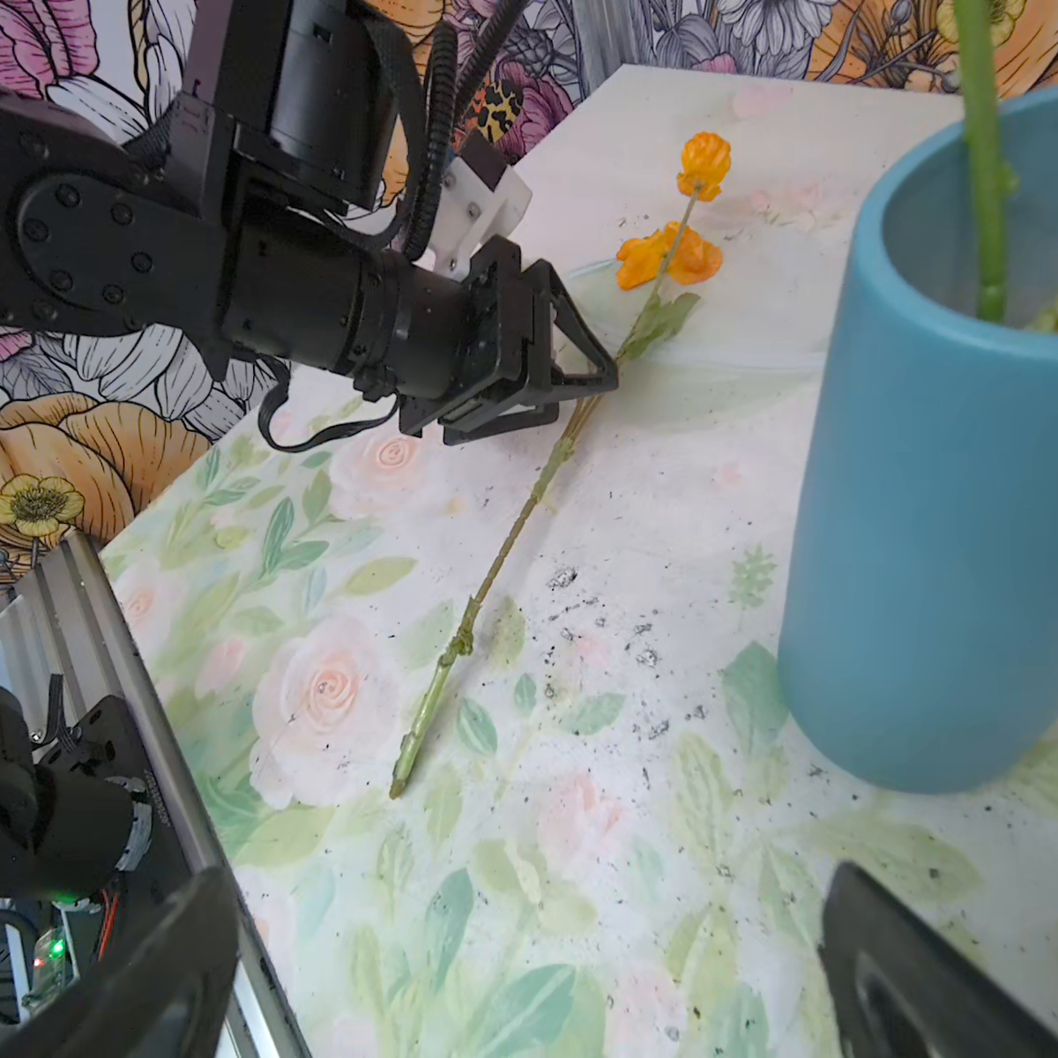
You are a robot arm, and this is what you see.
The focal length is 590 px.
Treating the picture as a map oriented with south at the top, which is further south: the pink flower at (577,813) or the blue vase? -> the blue vase
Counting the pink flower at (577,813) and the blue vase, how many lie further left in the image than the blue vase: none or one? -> one
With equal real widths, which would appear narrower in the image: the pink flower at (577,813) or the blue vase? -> the pink flower
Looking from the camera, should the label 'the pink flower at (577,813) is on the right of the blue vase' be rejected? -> yes
